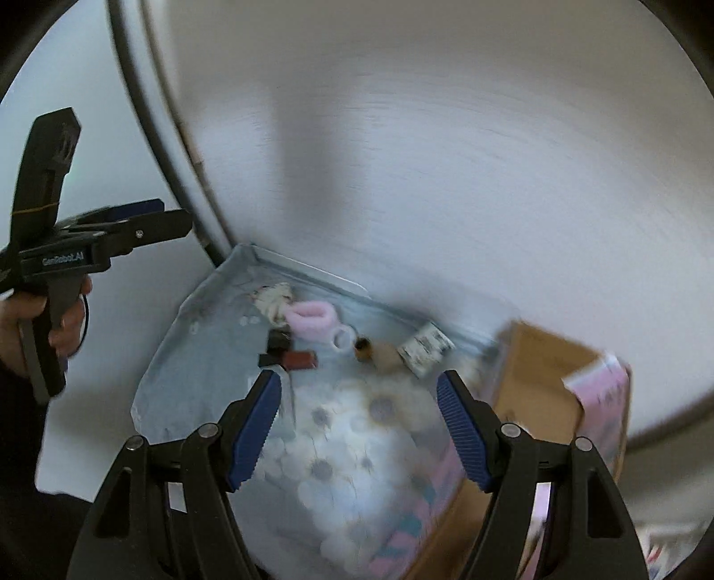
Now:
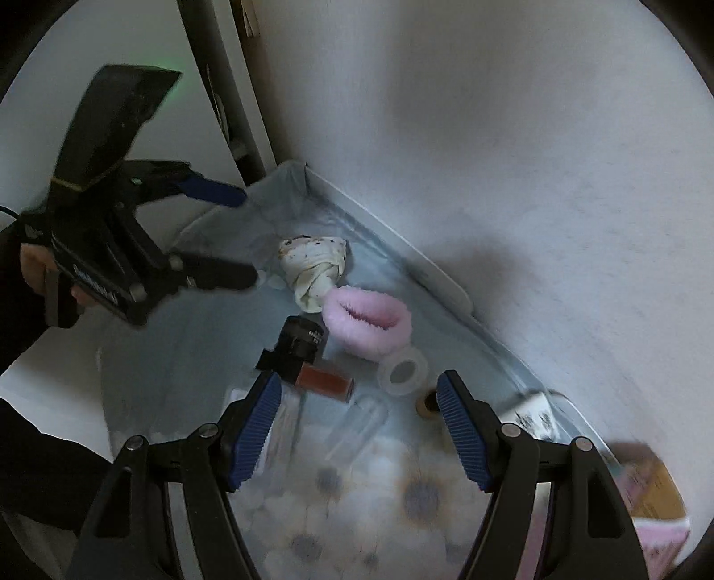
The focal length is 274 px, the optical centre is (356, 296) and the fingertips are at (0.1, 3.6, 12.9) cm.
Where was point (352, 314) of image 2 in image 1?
[302, 315]
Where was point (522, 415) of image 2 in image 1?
[420, 338]
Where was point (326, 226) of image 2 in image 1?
[275, 279]
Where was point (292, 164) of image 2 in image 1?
[242, 245]
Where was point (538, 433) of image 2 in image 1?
[436, 346]
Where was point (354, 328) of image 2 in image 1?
[305, 322]
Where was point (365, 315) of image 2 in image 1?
[309, 313]
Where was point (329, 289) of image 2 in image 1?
[287, 308]
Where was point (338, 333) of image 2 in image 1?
[298, 328]
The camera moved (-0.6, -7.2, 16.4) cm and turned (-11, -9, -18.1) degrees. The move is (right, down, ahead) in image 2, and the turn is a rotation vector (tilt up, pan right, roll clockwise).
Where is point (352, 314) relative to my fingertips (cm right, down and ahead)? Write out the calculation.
Same point in image 1: (302, 315)
Lens distortion: small
Corrected for the turn = (302, 315) rotated by (11, 9, 18.1) degrees = (350, 252)
Parallax in y = 252 - 314 = -62 px
Pixels from centre = 252 - 296 = -44 px
Depth = (focal length * move down - pixels from centre * move ahead) / parallax = (274 * (-7.2) - (-44) * 16.4) / (-62) = (-1972.8 - (-721.6)) / (-62) = -1251.2 / (-62) = 20.2 cm
Right of the camera = (x - centre x) * depth / focal length = (352 - 356) * 20.2 / 274 = -0.3 cm
Down from the camera = (y - centre y) * depth / focal length = (314 - 296) * 20.2 / 274 = 1.3 cm
From the fingertips = (right, down, depth) - fingertips = (-0.3, 1.3, 20.2) - (0.1, 3.6, 12.9) = (-0.4, -2.3, 7.3) cm
Would the fingertips close on that exact spot? no
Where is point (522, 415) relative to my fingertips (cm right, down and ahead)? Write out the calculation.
Same point in image 1: (420, 338)
Lens distortion: too large to triangulate
Depth by eye ≈ 16.2 cm
Right of the camera ≈ 12.4 cm
Down from the camera ≈ 8.8 cm
From the fingertips = (right, down, depth) - fingertips = (12.4, 8.8, 16.2) - (0.1, 3.6, 12.9) = (12.3, 5.2, 3.3) cm
Would the fingertips close on that exact spot? no
